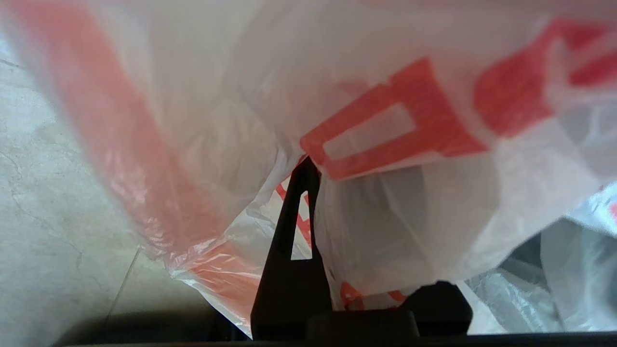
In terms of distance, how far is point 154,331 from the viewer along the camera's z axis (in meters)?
0.508

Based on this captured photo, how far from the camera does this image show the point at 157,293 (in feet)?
1.664

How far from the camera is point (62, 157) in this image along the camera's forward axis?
328mm

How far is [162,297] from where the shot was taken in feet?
1.690

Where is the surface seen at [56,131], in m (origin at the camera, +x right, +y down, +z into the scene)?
(-0.246, -0.044, 0.309)

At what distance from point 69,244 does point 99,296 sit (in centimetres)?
12.7

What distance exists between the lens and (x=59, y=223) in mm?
382

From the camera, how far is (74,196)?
0.362 meters

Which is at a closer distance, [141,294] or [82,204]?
[82,204]

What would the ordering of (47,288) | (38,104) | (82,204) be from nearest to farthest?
(38,104) < (82,204) < (47,288)

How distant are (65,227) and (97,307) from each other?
0.630ft

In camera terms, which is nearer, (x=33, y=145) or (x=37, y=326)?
(x=33, y=145)

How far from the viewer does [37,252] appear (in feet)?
1.330

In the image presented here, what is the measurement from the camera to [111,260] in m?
0.439

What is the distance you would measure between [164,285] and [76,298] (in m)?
0.128

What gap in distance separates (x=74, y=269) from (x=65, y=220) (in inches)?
3.88

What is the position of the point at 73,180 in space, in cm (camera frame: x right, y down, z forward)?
(-25.7, 0.5, 34.7)

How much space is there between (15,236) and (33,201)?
0.230ft

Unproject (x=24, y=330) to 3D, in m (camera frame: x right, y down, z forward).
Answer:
(-0.453, 0.249, 0.507)

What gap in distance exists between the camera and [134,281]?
47.7 centimetres

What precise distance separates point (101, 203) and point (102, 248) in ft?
0.286

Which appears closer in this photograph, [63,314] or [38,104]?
[38,104]

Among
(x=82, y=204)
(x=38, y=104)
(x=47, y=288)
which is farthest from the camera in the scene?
(x=47, y=288)
